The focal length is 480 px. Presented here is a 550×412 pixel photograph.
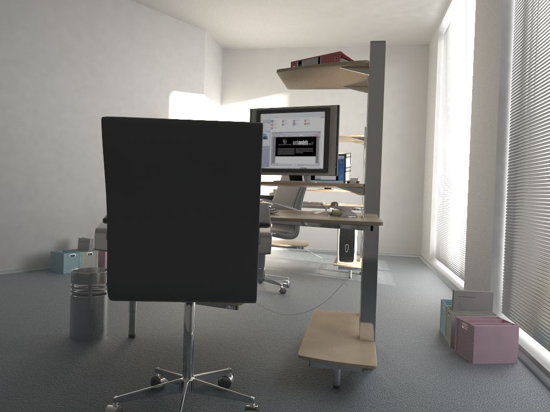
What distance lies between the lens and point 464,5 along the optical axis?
464 cm

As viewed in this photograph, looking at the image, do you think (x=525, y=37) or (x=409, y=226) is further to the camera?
(x=409, y=226)

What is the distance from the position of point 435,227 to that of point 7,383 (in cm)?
504

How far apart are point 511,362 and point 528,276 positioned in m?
0.52

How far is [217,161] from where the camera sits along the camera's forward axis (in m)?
1.48

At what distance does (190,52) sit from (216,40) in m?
0.74

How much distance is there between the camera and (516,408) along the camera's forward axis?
1.90 m

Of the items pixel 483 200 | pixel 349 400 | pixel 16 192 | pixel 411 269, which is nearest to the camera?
pixel 349 400

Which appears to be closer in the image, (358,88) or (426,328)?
(358,88)

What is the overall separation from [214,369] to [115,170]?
3.83 ft

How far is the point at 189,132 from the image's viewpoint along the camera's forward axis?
1.45 metres

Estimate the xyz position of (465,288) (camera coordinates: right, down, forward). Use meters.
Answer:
(1.56, 0.68, 3.90)

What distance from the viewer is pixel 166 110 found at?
19.4ft

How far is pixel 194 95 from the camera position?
6280mm

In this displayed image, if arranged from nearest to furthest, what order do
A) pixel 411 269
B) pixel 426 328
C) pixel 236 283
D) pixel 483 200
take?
pixel 236 283
pixel 426 328
pixel 483 200
pixel 411 269

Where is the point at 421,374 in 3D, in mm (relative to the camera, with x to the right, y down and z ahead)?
(692, 793, 2242)

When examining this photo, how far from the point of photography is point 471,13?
437cm

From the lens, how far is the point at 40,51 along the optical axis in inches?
183

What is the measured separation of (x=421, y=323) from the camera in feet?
10.4

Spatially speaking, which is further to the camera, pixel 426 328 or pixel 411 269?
pixel 411 269

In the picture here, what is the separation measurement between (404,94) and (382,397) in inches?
217

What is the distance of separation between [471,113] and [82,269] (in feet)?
10.4

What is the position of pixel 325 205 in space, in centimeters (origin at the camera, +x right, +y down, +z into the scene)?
(50, -1, 473)
